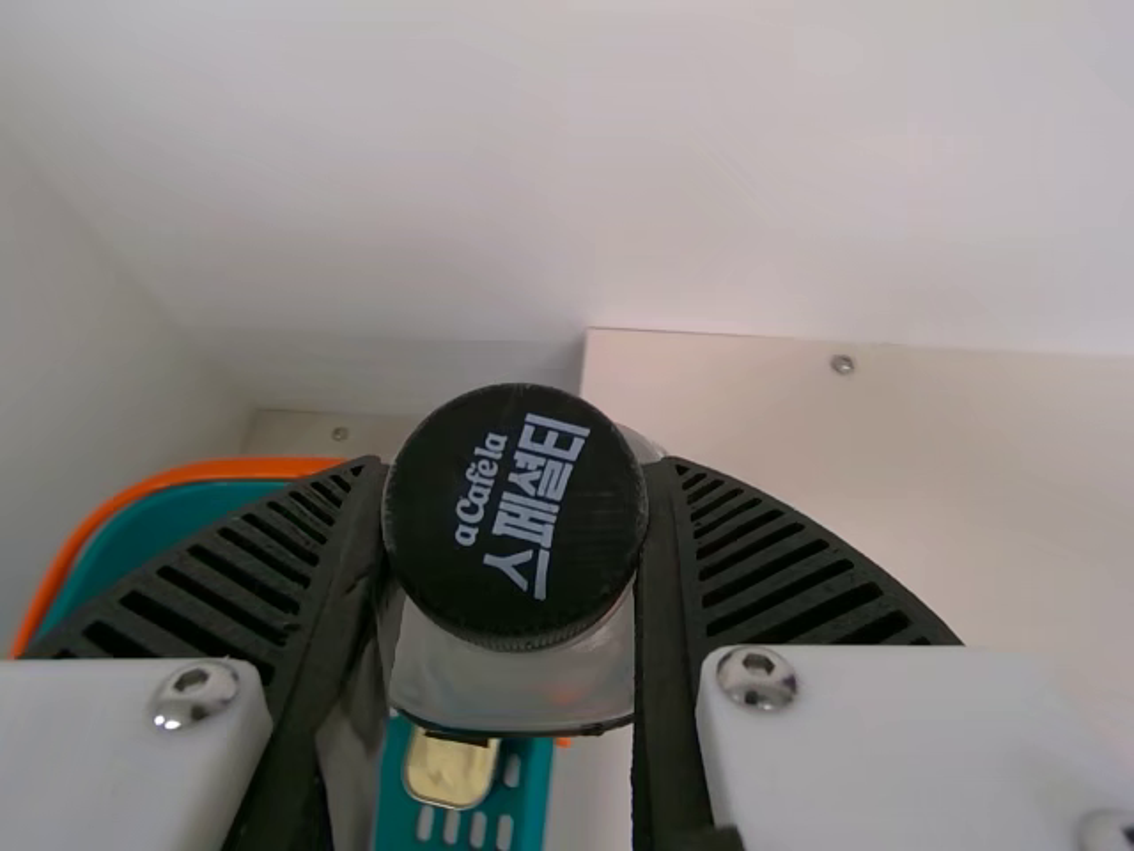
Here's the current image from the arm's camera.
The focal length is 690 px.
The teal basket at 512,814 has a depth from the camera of 45.2 centimetres.
